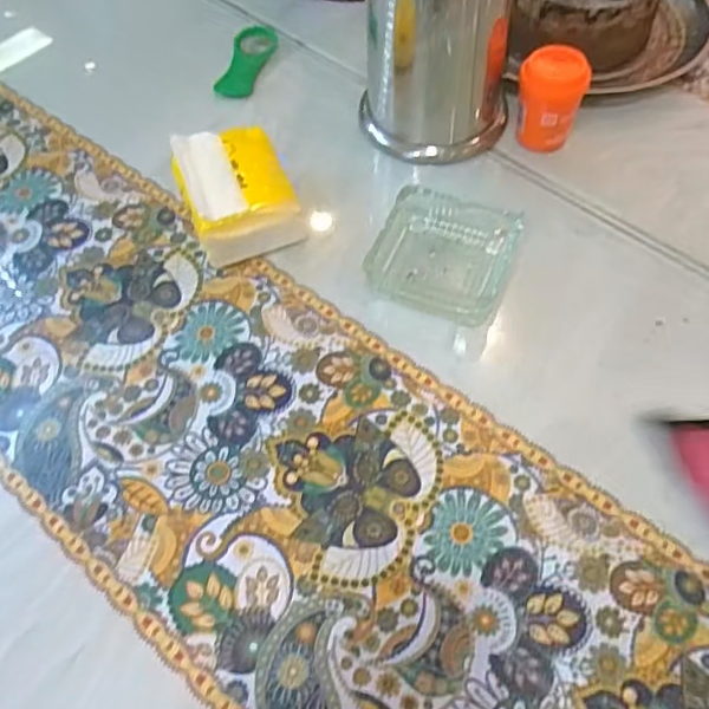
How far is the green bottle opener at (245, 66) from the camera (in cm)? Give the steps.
Edge pixels: (263, 25), (231, 99)
Actual size ≈ 8.5 cm
Size in the image = √((263 − 231)² + (99 − 25)²) = 81 px
Focal length ≈ 670 px
Distance from the camera = focal length × actual size / size in the image = 670 × 8.5 / 81 = 70.3 cm
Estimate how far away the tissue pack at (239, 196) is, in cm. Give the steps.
Edge pixels: (207, 131), (260, 256)
Actual size ≈ 11.5 cm
Size in the image = √((260 − 207)² + (256 − 131)²) = 136 px
Distance from the camera = focal length × actual size / size in the image = 670 × 11.5 / 136 = 56.7 cm
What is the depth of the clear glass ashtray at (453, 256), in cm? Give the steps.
Edge pixels: (379, 231), (510, 277)
Actual size ≈ 11.5 cm
Size in the image = √((510 − 379)² + (277 − 231)²) = 139 px
Distance from the camera = focal length × actual size / size in the image = 670 × 11.5 / 139 = 55.4 cm
